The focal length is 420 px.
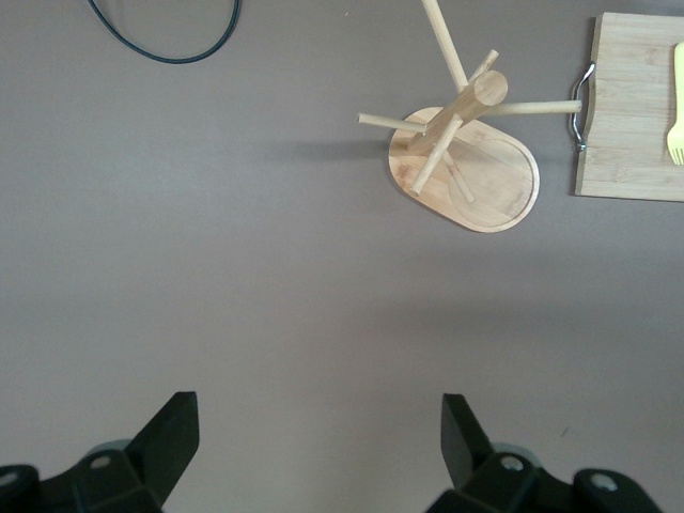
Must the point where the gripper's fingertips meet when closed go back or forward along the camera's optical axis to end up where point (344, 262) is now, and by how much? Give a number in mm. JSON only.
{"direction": "forward", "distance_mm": 429}

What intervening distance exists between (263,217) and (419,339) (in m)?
0.286

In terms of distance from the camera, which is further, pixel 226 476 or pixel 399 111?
pixel 226 476

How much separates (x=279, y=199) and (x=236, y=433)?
1.165 ft

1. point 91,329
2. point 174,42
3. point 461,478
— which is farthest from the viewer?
point 91,329

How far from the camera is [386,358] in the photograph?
2.004ft

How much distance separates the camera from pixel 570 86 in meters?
0.569

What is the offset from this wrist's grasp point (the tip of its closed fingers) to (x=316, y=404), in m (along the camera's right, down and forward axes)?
(-0.032, 0.152, 0.453)

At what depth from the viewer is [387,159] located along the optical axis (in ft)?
1.895

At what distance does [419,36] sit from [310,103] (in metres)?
0.173

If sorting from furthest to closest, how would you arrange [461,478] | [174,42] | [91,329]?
[91,329] > [174,42] > [461,478]

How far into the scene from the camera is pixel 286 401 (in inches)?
24.24

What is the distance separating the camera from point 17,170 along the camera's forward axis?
56.9 centimetres

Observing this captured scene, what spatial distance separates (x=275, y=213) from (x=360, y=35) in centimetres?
26.7

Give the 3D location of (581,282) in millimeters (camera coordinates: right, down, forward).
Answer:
(346, 32, 602)

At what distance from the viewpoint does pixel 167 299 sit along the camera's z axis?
0.595m

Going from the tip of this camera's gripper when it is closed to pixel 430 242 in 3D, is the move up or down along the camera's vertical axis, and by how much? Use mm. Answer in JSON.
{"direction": "up", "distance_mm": 89}

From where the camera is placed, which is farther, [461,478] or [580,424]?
[580,424]

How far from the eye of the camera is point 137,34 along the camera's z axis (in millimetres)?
552

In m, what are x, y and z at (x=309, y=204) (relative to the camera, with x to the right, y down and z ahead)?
(-0.051, -0.079, 0.583)

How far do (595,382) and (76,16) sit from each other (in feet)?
2.946

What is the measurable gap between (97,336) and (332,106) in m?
0.472

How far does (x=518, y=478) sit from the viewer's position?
10.0 centimetres

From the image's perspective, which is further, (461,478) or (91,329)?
(91,329)

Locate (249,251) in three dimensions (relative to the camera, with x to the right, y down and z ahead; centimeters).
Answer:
(-13.6, -1.3, 58.9)

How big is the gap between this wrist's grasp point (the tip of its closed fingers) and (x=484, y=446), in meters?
0.069

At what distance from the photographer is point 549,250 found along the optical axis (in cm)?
59.6
